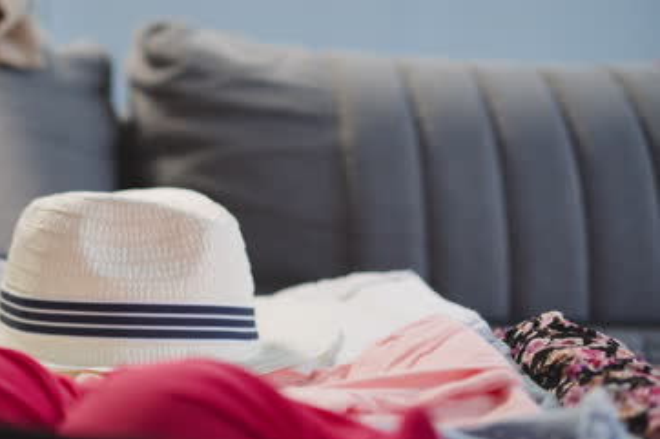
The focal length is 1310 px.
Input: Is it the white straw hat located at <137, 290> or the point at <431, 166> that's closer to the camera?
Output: The white straw hat located at <137, 290> is closer.
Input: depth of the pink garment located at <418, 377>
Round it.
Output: The pink garment located at <418, 377> sits about 0.80 m away.
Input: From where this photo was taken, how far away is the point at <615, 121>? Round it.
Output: The point at <615, 121> sits about 1.19 m away.
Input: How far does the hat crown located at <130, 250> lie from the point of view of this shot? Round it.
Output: The camera is 0.87 m from the hat crown located at <130, 250>.
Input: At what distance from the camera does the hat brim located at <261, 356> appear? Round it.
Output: Roughly 0.88 m.
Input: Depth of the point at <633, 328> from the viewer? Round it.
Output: The camera is 1.16 m from the point at <633, 328>.
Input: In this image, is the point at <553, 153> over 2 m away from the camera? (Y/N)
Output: N
